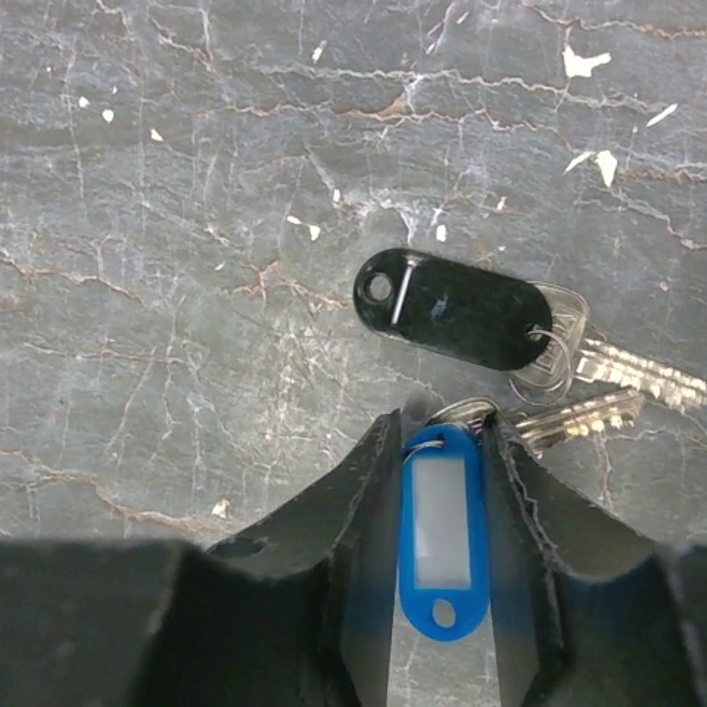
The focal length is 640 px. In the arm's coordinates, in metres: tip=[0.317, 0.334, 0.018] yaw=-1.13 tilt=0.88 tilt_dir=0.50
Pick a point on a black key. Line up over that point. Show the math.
Black key: pixel (454, 308)
Spot straight below the gripper: (443, 424)
Gap right in the picture ≈ 0.002 m
Gap up in the picture ≈ 0.028 m
Picture right, in the arm's axes = (cos(yaw), sin(yaw)) = (cos(-1.13), sin(-1.13)) = (0.427, -0.904)
Picture up, in the arm's axes = (-sin(yaw), cos(yaw)) = (0.904, 0.427)
Move = gap right × picture right + gap up × picture up = 0.002 × (0.427, -0.904) + 0.028 × (0.904, 0.427) = (0.026, 0.010) m
Target = tip + move = (0.317, 0.334) + (0.026, 0.010) = (0.343, 0.344) m
Distance to move = √(0.026² + 0.010²) = 0.028 m
Already lined up (within 0.02 m)? 0.028 ≥ 0.02, so no
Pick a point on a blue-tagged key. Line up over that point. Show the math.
Blue-tagged key: pixel (445, 567)
Spot straight below the gripper: (443, 424)
Gap right in the picture ≈ 0.000 m
Gap up in the picture ≈ -0.034 m
Picture right, in the arm's axes = (cos(yaw), sin(yaw)) = (cos(-1.13), sin(-1.13)) = (0.427, -0.904)
Picture up, in the arm's axes = (-sin(yaw), cos(yaw)) = (0.904, 0.427)
Move = gap right × picture right + gap up × picture up = 0.000 × (0.427, -0.904) + (-0.034) × (0.904, 0.427) = (-0.031, -0.015) m
Target = tip + move = (0.317, 0.334) + (-0.031, -0.015) = (0.286, 0.319) m
Distance to move = √((-0.031)² + (-0.015)²) = 0.034 m
Already lined up (within 0.02 m)? 0.034 ≥ 0.02, so no
